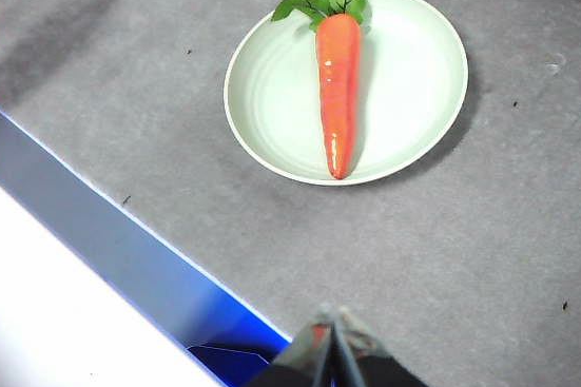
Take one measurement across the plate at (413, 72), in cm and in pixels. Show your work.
Actual span ≈ 19.6 cm
Edge pixels: (229, 126), (464, 51)
Apparent span = √((464 - 229)² + (126 - 51)²) = 247 px
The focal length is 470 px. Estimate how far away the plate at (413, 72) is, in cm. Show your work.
Depth = focal length · actual span / apparent span = 470 · 19.6 / 247 = 37.3 cm
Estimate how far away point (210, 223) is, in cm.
38.1
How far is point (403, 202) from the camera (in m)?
0.365
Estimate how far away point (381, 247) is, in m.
0.355
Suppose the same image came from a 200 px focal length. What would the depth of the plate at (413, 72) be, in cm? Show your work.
Depth = focal length · actual span / apparent span = 200 · 19.6 / 247 = 15.9 cm
